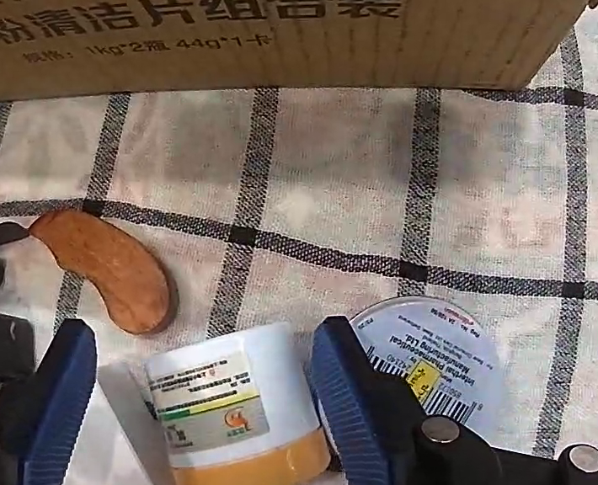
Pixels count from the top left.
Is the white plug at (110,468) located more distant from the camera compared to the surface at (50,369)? Yes
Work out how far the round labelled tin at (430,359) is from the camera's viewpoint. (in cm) 12.8cm
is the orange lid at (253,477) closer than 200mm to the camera Yes
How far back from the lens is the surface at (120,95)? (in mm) 165mm
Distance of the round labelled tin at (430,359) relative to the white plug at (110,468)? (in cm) 9.0cm
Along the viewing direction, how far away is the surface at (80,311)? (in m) 0.158m
